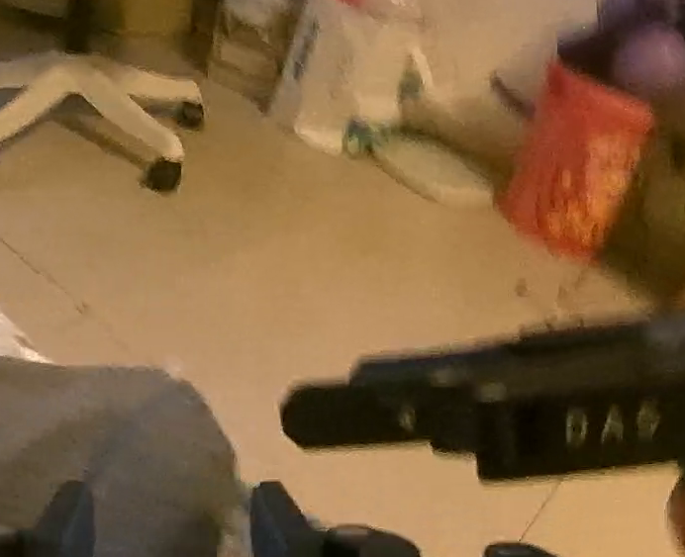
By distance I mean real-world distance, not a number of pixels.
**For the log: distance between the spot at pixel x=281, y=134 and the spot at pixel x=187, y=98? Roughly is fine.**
The spot at pixel x=281, y=134 and the spot at pixel x=187, y=98 are 0.2 meters apart.

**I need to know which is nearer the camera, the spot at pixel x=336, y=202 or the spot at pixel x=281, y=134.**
Between the spot at pixel x=336, y=202 and the spot at pixel x=281, y=134, the one that comes first in depth is the spot at pixel x=336, y=202.

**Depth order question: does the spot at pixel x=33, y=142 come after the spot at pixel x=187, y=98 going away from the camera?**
Nope.

